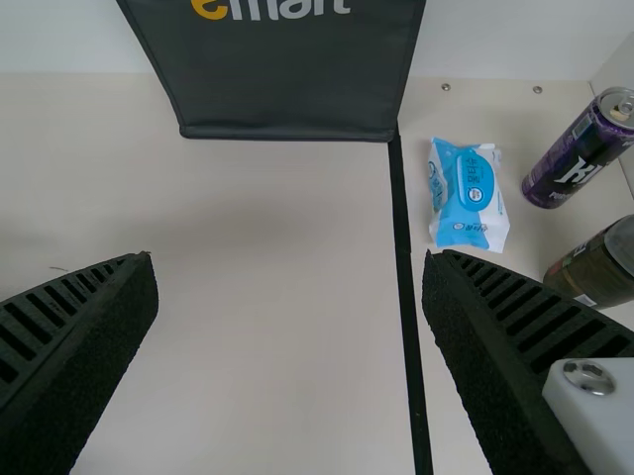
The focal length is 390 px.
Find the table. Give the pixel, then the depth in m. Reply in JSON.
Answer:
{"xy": [276, 326], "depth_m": 0.434}

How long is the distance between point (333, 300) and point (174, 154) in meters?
0.295

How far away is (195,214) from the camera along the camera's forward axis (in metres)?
0.493

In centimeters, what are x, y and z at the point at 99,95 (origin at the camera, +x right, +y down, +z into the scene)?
(-32.7, -21.2, 57.6)

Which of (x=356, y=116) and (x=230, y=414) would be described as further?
(x=356, y=116)

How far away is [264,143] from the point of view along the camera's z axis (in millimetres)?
541

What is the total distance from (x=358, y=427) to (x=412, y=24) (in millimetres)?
413

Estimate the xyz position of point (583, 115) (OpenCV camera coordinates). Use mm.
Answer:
(277, -127, 400)

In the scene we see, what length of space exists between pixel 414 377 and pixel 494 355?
0.369m

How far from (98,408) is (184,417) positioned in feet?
1.167

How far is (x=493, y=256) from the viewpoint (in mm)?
473

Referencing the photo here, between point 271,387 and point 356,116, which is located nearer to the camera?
point 271,387

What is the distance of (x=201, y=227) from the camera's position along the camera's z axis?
485 millimetres

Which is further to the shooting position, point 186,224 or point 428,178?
point 428,178

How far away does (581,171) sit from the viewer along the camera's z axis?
427mm

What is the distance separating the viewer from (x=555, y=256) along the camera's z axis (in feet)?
1.556

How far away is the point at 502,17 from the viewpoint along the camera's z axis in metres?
0.516

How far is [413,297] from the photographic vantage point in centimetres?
45.0
